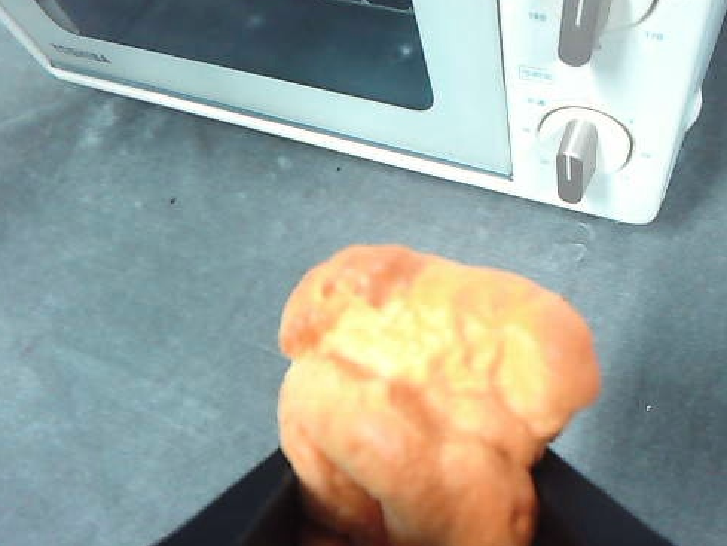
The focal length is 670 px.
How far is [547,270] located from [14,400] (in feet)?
0.928

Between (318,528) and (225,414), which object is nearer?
(318,528)

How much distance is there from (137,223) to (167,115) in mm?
79

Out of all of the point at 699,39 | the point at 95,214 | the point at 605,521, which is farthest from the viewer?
the point at 95,214

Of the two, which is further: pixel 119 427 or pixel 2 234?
pixel 2 234

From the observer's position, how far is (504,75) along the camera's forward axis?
0.243m

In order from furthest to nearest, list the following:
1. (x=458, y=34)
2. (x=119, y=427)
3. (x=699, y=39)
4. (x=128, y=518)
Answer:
(x=119, y=427), (x=128, y=518), (x=458, y=34), (x=699, y=39)

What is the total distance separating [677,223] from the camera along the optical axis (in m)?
0.314

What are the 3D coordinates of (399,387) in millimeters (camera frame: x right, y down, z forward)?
(5, 16, 92)

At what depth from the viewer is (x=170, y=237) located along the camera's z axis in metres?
0.388

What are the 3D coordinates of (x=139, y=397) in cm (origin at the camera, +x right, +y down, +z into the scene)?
(-11.3, 6.3, 34.5)

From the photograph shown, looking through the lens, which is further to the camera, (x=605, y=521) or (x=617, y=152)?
(x=617, y=152)

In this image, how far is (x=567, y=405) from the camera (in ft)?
0.308

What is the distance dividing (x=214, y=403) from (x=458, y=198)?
0.531 ft

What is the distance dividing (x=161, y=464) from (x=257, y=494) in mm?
250

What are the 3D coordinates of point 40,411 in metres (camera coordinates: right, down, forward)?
(-0.165, 0.071, 0.356)

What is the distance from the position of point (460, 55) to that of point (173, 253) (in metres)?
0.208

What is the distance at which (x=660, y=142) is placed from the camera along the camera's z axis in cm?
23.7

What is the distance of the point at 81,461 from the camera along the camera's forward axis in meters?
0.337

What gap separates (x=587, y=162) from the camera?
245 millimetres

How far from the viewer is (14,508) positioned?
13.16 inches

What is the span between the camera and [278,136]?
1.205 ft

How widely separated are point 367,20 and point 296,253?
152mm
